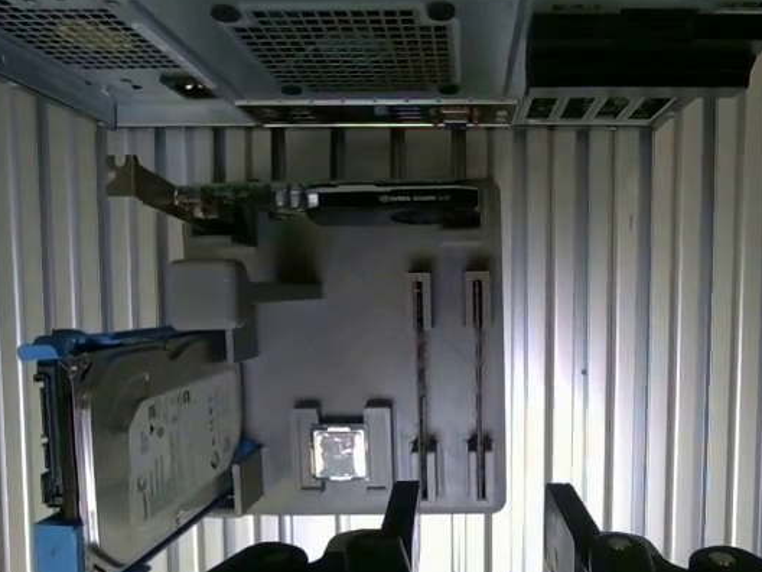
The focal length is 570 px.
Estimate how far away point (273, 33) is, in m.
0.230
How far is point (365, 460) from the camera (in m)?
0.364
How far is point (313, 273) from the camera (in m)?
0.366
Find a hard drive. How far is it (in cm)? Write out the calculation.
Pixel: (140, 413)
Endpoints: (139, 340), (141, 558)
Size in pixels = √((141 - 139)² + (558 - 340)²) = 218 px
True size ≈ 10.1 cm
Depth = focal length × true size / size in pixels = 570 × 10.1 / 218 = 26.4 cm
